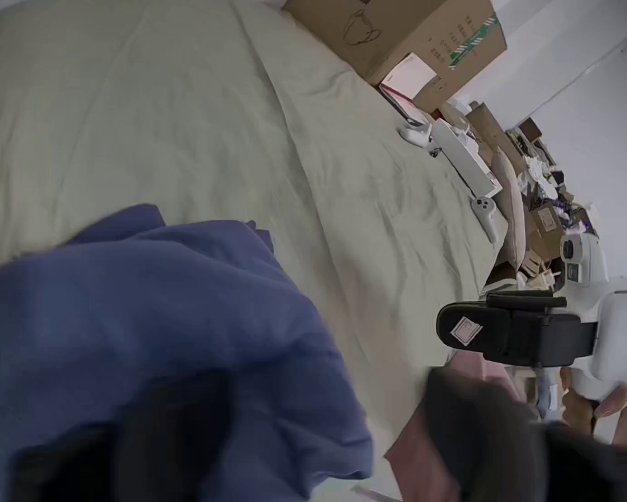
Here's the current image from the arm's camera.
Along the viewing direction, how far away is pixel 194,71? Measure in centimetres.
Close to 24.4 cm.
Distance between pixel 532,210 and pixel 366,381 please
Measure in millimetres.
roughly 1637 mm
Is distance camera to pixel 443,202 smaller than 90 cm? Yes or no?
Yes
